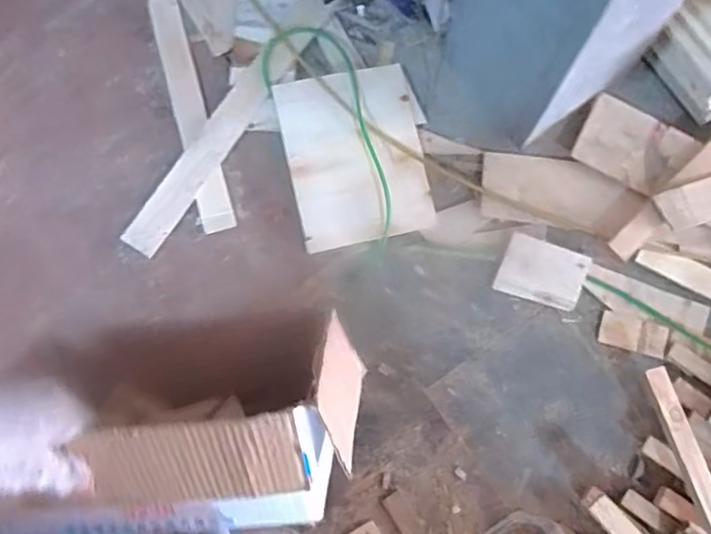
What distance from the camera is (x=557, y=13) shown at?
0.83m

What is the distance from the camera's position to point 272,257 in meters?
1.13

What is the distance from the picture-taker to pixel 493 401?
1032mm

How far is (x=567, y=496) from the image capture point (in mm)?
981

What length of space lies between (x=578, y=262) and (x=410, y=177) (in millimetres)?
361

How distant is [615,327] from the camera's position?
1.05 meters

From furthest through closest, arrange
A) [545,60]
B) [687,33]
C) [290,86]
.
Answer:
[290,86] → [687,33] → [545,60]

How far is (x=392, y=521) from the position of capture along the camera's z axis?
3.216 feet

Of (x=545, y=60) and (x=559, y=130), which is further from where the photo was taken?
(x=559, y=130)

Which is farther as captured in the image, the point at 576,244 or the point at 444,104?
the point at 444,104

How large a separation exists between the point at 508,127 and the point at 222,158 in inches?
21.80

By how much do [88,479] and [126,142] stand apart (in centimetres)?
91.0

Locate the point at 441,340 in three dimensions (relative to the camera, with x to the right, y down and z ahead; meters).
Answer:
(0.164, 0.139, 1.076)

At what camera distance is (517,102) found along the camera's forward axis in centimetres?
102.5

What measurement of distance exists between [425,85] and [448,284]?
0.43 metres

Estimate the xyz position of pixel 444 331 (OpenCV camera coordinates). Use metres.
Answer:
(0.170, 0.122, 1.080)

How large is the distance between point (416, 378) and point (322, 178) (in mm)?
418

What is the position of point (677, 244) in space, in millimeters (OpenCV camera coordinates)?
(601, -42, 1054)

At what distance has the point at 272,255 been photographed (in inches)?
44.62

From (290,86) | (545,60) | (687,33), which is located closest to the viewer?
(545,60)

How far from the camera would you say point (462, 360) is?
106.0 cm

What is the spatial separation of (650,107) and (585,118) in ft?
0.59

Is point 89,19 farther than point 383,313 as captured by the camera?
Yes
